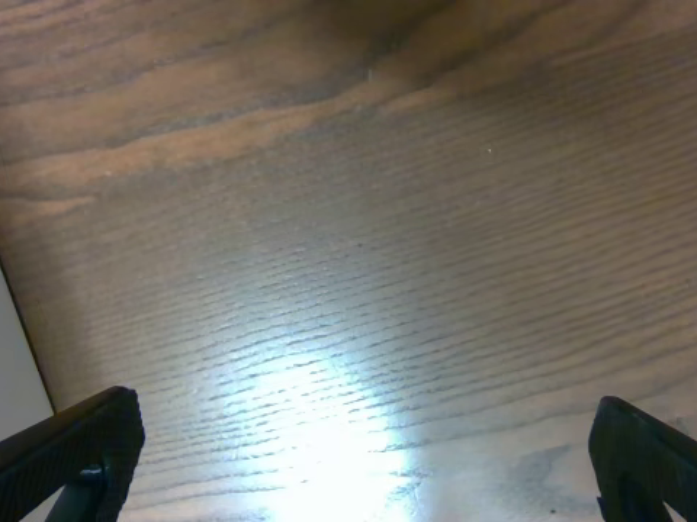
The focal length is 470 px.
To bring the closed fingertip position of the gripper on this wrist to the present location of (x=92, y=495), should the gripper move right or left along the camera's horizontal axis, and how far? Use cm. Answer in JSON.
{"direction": "left", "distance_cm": 4.7}

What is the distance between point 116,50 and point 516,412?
0.829ft

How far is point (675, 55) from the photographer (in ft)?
0.648

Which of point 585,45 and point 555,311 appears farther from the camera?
point 555,311

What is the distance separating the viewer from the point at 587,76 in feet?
0.660

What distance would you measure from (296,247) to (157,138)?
8.0 cm

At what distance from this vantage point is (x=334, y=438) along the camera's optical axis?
0.785 ft

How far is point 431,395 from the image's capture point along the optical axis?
9.16 inches

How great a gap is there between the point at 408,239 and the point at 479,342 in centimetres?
6.1

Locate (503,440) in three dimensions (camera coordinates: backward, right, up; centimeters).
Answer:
(-23.5, 7.8, -9.0)

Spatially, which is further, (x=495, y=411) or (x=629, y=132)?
(x=495, y=411)

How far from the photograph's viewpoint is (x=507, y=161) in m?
0.210

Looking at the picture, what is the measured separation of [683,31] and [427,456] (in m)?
0.227

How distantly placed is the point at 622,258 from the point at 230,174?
0.186 m

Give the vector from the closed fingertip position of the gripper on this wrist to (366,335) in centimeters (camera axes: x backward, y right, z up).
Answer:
(-13.4, 0.7, -0.2)

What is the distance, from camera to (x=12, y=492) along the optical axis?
0.214 feet

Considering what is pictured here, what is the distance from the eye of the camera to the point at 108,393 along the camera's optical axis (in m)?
0.092

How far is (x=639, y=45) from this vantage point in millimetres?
198

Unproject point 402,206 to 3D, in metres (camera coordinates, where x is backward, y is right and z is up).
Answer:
(-0.216, 0.025, 0.025)

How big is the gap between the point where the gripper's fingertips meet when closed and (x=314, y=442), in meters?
0.158

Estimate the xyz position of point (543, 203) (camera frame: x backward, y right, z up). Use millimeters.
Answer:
(-213, 89, 26)

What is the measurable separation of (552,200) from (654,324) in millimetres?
79

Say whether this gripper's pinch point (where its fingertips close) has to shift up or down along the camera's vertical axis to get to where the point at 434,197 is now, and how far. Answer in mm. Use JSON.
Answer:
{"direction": "up", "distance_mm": 63}

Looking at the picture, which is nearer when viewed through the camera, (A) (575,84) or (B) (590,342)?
(A) (575,84)

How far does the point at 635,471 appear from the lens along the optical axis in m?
0.079
